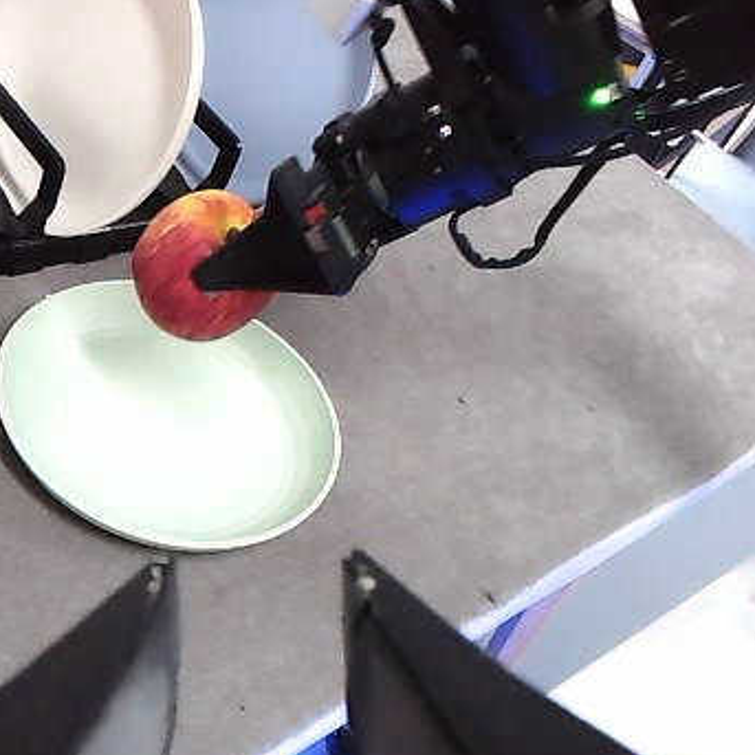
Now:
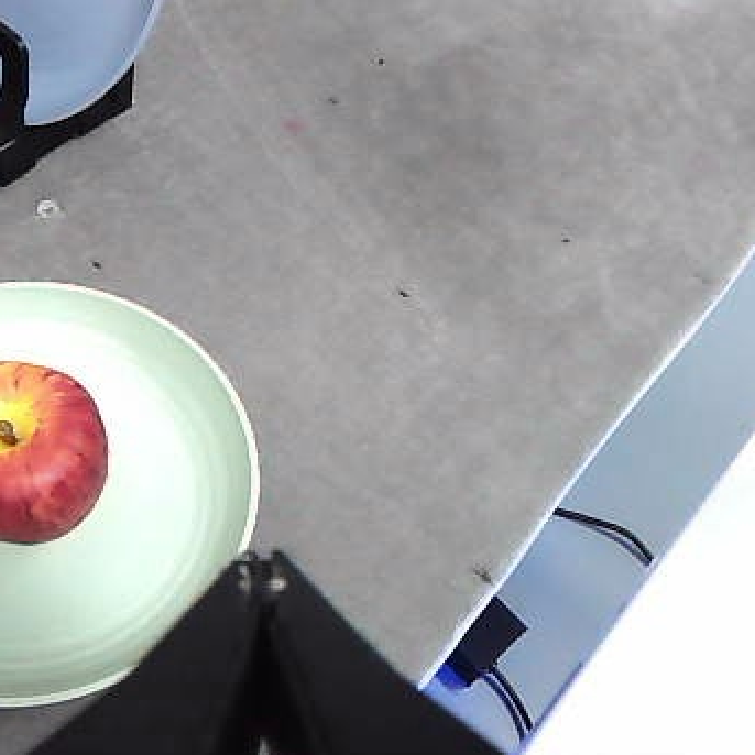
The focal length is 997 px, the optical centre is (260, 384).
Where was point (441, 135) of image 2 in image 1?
[508, 314]
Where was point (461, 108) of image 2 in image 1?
[526, 303]
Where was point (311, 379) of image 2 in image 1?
[382, 430]
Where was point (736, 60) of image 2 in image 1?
[739, 340]
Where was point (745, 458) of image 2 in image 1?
[705, 591]
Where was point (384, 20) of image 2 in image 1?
[479, 233]
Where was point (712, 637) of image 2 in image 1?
[660, 698]
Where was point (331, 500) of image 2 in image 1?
[382, 510]
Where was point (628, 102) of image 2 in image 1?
[652, 339]
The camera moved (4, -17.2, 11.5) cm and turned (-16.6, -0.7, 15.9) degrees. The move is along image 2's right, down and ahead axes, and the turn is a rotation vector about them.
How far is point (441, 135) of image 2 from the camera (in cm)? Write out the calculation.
In image 1: (508, 314)
Lens distortion: small
Corrected for the turn = (508, 314) rotated by (16.6, 0.7, -15.9) degrees = (467, -63)
Disparity in y = -63 - 135 = -198 px
Pixels from centre = -63 - 384 = -447 px
Depth = (focal length × move down - pixels from centre × move ahead) / disparity = (997 × (-17.2) - (-447) × 11.5) / (-198) = (-17148.4 - (-5140.5)) / (-198) = -12007.9 / (-198) = 60.6 cm
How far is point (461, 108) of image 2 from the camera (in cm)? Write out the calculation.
In image 1: (526, 303)
Lens distortion: small
Corrected for the turn = (526, 303) rotated by (16.6, 0.7, -15.9) degrees = (484, -81)
Disparity in y = -81 - 108 = -189 px
Pixels from centre = -81 - 384 = -465 px
Depth = (focal length × move down - pixels from centre × move ahead) / disparity = (997 × (-17.2) - (-465) × 11.5) / (-189) = (-17148.4 - (-5347.5)) / (-189) = -11800.9 / (-189) = 62.4 cm
